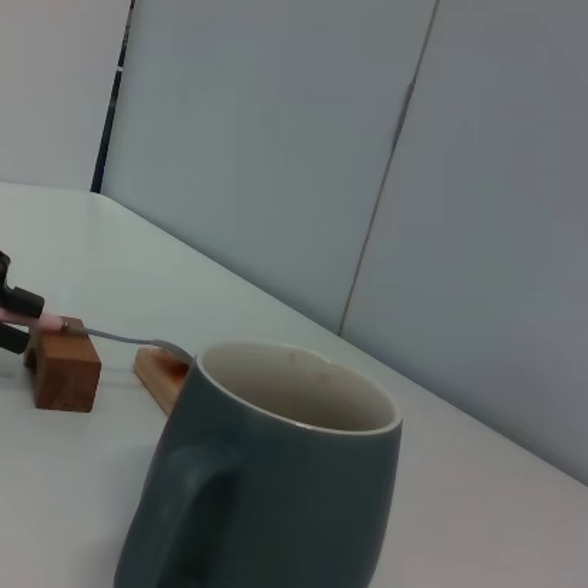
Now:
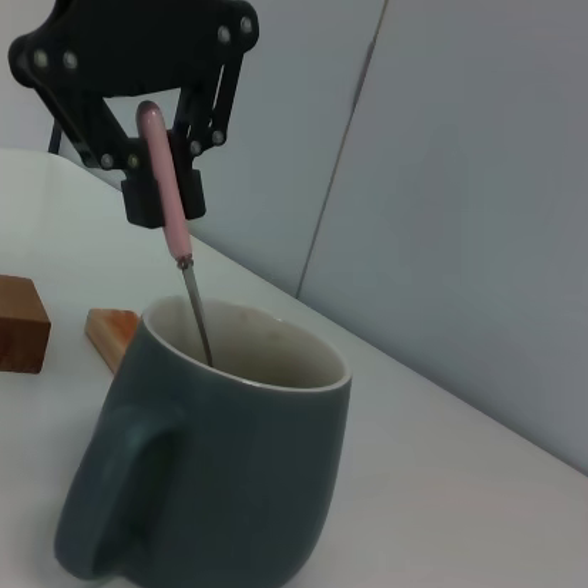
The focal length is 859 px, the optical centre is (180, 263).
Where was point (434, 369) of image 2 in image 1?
[480, 406]
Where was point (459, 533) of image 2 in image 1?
[509, 573]
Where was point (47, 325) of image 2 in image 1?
[98, 365]
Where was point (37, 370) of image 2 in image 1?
[88, 409]
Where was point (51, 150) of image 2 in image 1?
[93, 188]
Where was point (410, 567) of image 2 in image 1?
out of view
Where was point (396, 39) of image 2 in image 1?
[435, 79]
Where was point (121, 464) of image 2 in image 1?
[180, 505]
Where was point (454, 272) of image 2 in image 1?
[498, 309]
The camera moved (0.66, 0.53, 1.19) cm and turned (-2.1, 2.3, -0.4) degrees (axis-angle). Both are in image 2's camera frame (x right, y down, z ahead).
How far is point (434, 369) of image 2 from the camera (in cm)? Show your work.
Same point in image 1: (480, 406)
Lens distortion: small
Corrected for the turn = (480, 406) rotated by (2.1, -2.3, 0.4) degrees = (439, 374)
Parallax in x = 439 - 434 = 5 px, too small to triangulate
Depth ≈ 57.5 cm
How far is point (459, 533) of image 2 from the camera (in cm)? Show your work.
Same point in image 1: (509, 573)
Lens distortion: small
Corrected for the turn = (509, 573) rotated by (2.1, -2.3, 0.4) degrees = (464, 536)
Parallax in x = 464 - 459 = 5 px, too small to triangulate
Depth ≈ 39.3 cm
